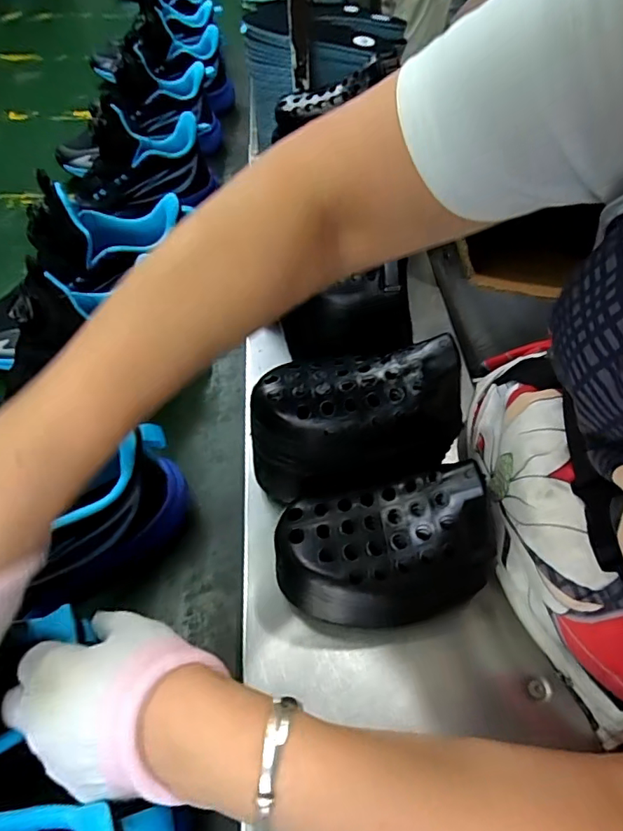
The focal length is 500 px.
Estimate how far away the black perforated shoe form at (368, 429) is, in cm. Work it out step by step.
Edges: (252, 440), (460, 401)
True size ≈ 15.5 cm
Size in pixels = √((460 − 252)² + (440 − 401)²) = 212 px
Depth = focal length × true size / size in pixels = 500 × 15.5 / 212 = 36.6 cm
